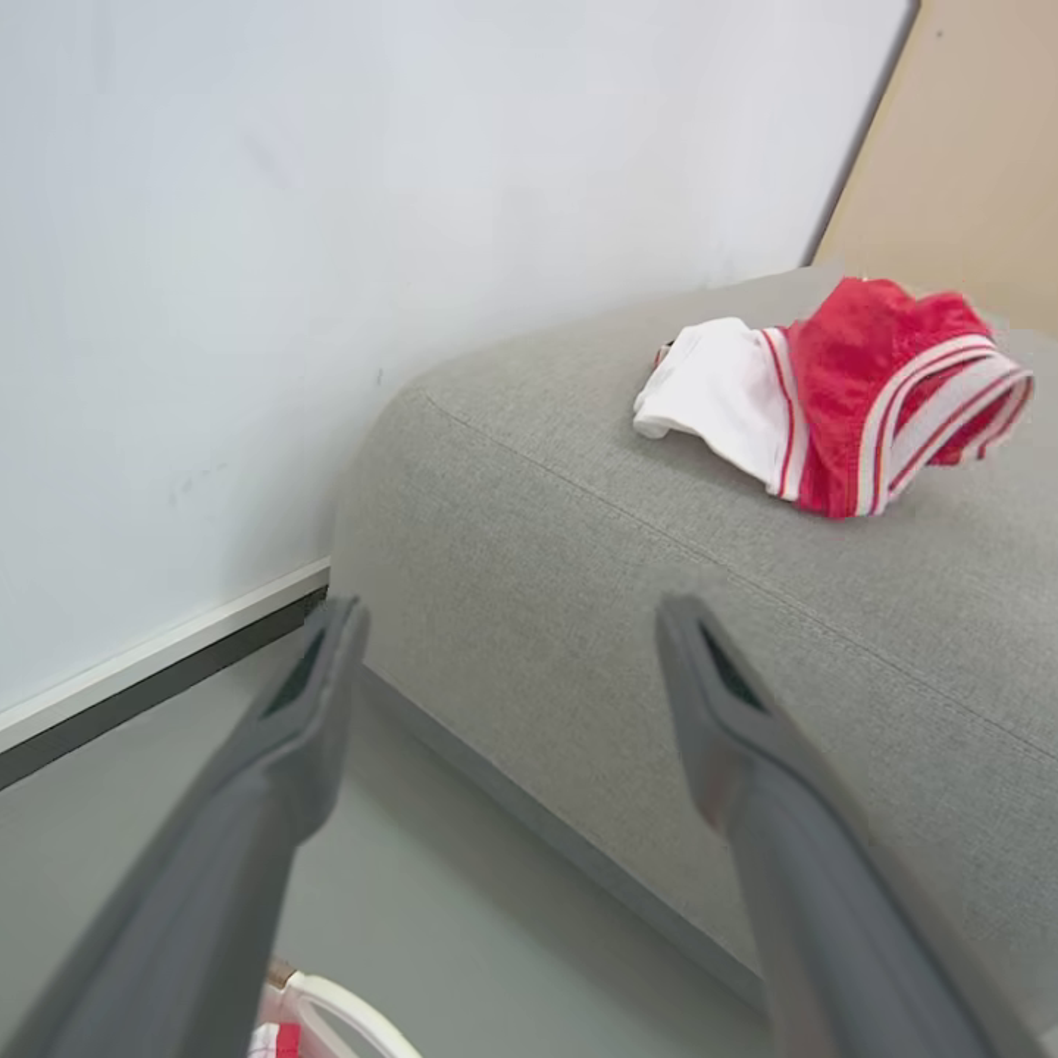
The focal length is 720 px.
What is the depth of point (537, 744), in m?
0.486
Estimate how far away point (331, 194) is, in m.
0.517
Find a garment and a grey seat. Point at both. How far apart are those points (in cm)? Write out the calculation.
Garment: pixel (861, 394), depth ~ 39.8 cm
Grey seat: pixel (958, 626), depth ~ 37.2 cm
Gap across the image ~ 13.4 cm
Depth gap = 39.8 - 37.2 = 2.6 cm
Distance = sqrt(gap across the image**2 + depth gap**2) = sqrt(13.4**2 + 2.6**2) = 13.6 cm
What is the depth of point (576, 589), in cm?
43.2
